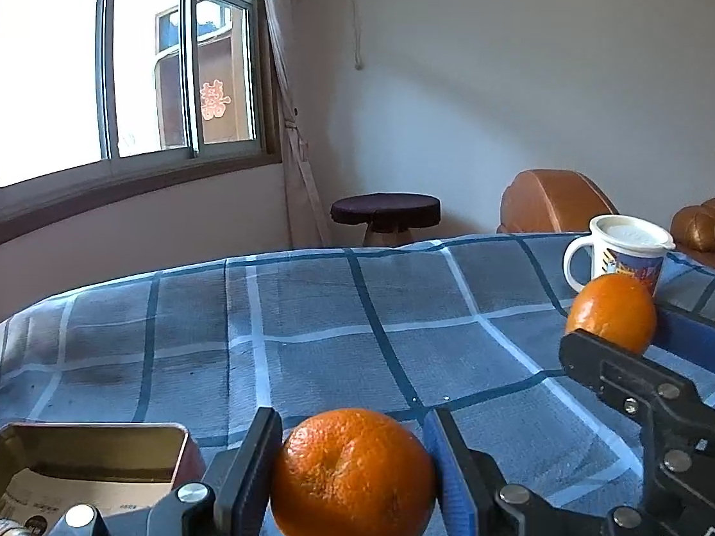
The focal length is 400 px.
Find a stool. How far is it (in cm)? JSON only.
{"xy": [385, 211], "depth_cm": 201.9}
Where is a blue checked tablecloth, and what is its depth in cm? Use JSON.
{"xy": [320, 336], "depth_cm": 34.3}
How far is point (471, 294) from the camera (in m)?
0.39
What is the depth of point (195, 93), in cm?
153.3
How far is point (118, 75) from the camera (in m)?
1.14
